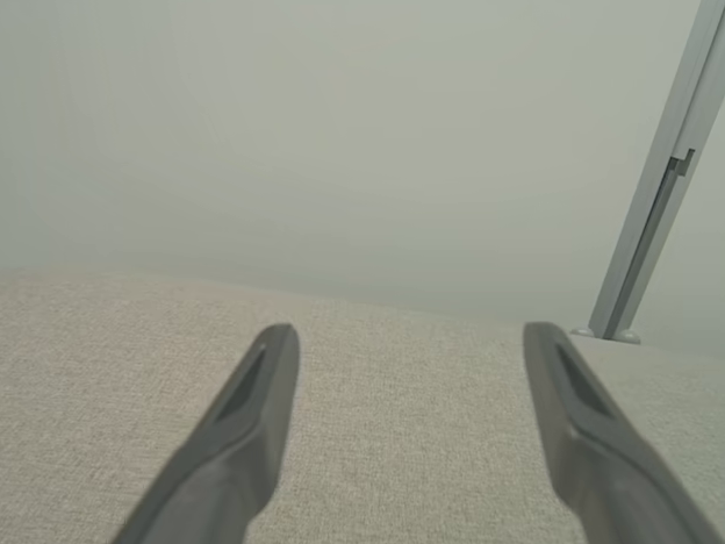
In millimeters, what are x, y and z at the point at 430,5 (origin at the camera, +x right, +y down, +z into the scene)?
(74, -293, 621)

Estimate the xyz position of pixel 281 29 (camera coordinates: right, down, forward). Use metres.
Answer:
(-0.089, -0.268, 0.644)

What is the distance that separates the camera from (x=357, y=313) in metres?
0.459

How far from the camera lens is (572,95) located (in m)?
0.651

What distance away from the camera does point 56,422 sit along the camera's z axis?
306 millimetres

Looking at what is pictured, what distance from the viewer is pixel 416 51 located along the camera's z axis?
643 millimetres

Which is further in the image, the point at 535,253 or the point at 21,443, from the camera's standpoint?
the point at 535,253

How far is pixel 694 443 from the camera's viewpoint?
0.335m

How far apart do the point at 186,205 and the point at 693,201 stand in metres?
0.644

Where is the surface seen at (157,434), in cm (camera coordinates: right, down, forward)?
(-10.2, 8.2, 30.1)

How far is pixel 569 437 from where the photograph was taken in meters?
0.076

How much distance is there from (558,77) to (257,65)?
34.5 cm

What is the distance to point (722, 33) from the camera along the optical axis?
604mm

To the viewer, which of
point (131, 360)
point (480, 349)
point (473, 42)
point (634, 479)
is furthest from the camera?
point (473, 42)

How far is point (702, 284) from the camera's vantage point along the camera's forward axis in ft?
2.458

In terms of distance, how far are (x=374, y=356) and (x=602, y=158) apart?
45.0 centimetres

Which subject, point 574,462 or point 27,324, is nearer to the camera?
point 574,462

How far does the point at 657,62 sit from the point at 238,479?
70.5 centimetres

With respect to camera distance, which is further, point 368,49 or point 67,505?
point 368,49

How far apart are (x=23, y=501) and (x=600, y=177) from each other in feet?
2.141

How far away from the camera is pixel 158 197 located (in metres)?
0.739

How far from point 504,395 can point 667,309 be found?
20.97 inches

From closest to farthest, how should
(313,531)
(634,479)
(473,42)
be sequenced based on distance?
(634,479)
(313,531)
(473,42)
